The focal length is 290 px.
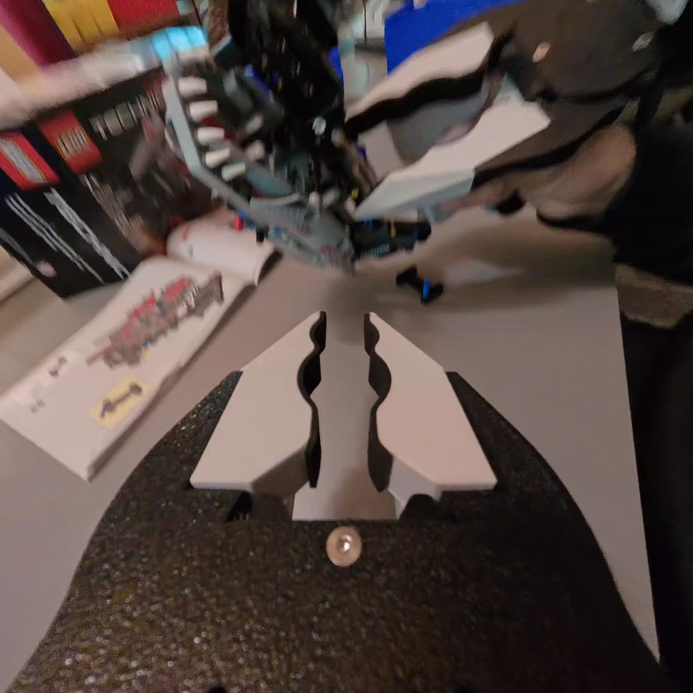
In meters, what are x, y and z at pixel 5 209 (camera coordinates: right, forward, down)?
(-0.280, 0.238, -0.112)

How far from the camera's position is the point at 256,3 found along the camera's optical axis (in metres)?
0.09

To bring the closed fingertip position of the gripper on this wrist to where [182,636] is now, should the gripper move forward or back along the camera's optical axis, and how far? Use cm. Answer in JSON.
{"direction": "back", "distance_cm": 11.2}

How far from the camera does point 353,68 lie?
2.302 ft

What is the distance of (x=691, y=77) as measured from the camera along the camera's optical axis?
2.140 feet

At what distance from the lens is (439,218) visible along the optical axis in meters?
0.20

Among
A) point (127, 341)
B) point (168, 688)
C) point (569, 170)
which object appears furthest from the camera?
point (127, 341)

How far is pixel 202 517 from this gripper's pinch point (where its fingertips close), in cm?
11.0

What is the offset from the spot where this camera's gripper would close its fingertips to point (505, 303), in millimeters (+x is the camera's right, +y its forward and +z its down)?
(133, 92, -22)

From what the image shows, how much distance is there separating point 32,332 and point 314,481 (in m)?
0.33

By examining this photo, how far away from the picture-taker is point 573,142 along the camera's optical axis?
14.0cm

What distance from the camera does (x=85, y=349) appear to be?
0.852ft

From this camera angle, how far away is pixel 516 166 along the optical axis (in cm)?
14.7

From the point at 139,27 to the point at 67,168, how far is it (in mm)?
1930

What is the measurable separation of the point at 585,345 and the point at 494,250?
0.12m

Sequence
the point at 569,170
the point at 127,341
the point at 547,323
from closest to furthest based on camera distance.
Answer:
the point at 569,170
the point at 547,323
the point at 127,341

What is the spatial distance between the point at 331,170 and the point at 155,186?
0.26m

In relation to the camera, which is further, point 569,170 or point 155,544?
point 569,170

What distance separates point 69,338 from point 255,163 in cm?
27.2

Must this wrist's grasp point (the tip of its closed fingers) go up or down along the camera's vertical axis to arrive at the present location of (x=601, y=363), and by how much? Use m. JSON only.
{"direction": "down", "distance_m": 0.026}

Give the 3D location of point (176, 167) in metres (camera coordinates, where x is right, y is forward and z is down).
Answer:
(-0.184, 0.315, -0.194)

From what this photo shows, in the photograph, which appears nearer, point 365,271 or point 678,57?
point 678,57

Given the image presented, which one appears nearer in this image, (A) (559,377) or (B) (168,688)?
(B) (168,688)

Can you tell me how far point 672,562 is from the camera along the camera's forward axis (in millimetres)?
155

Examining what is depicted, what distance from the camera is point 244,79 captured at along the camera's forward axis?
0.13m

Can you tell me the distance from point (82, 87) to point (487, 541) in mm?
379

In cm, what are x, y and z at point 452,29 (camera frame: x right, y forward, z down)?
(6.0, 16.6, -18.1)
